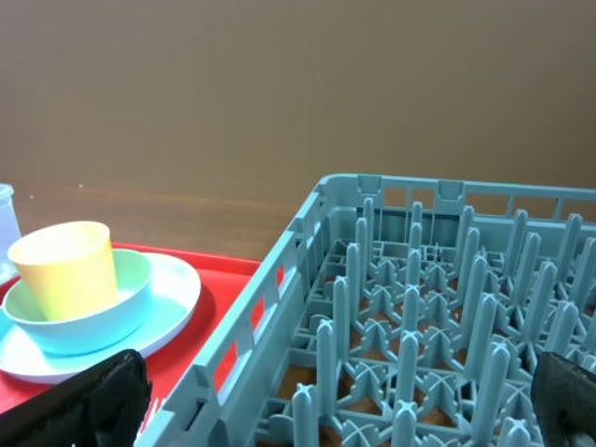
(1) Suppose a check flags an error unless the yellow cup sits left of the gripper from the camera's view. Would the check pass?
Solution: Yes.
(2) Turning the image 90 degrees counterclockwise, in which half would the small light blue bowl @ column 71, row 337 land, top or bottom?
Solution: Bottom.
(3) In the camera's view, shifting the gripper which way, right or left, would narrow the sideways gap to the yellow cup?
Solution: Left.
